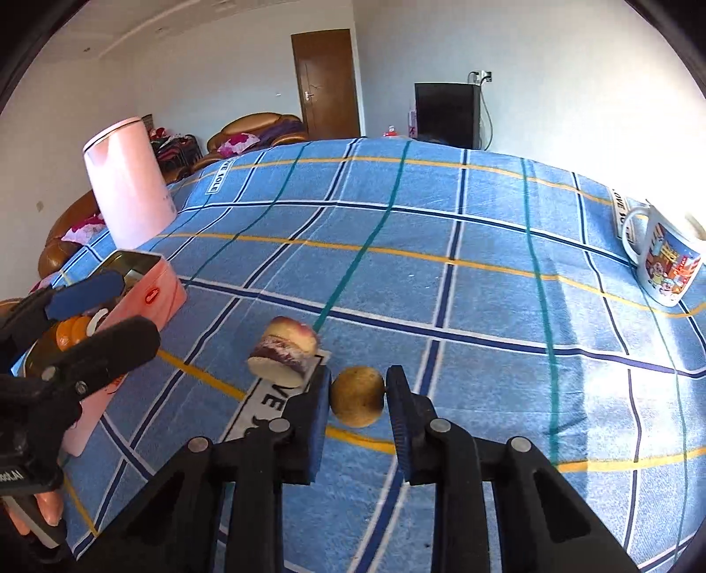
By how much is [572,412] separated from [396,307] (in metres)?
0.136

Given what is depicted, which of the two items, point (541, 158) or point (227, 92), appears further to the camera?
point (227, 92)

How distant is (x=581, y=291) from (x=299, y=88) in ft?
14.514

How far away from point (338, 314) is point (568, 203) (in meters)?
0.296

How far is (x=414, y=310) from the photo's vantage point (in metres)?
0.182

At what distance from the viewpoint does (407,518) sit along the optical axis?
0.092 metres

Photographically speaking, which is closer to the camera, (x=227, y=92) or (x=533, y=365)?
(x=533, y=365)

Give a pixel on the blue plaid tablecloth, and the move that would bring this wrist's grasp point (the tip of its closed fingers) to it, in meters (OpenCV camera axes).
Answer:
(485, 308), offset (0.089, -0.033, 0.046)

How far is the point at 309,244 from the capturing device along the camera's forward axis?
0.253 m

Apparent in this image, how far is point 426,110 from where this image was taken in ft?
4.938

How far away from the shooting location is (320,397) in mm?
92

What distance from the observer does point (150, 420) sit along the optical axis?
13.0 centimetres

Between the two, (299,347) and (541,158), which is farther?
(541,158)

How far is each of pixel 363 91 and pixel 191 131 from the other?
8.765ft

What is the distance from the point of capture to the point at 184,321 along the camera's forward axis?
19.6cm

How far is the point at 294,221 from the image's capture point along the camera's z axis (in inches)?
11.58

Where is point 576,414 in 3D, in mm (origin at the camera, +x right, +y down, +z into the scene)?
(123, 62, 105)

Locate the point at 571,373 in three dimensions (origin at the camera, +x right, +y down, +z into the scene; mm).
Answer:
(132, 43, 124)

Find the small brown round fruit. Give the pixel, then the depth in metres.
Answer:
(356, 395), 0.102 metres
